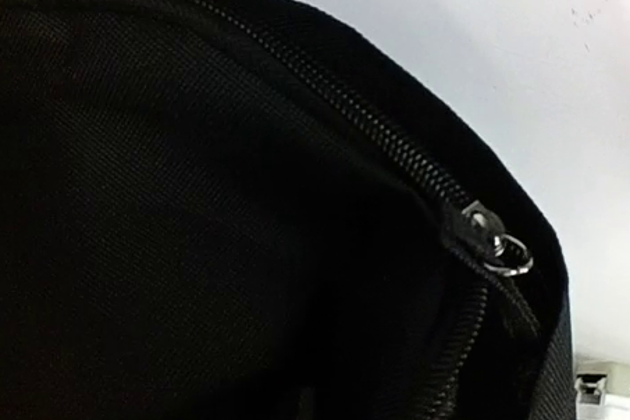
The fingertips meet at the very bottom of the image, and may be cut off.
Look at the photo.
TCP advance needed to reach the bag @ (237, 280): 3.7 cm
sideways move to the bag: left 3.8 cm
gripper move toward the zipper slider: right 2.9 cm, up 2.6 cm, forward 1.8 cm
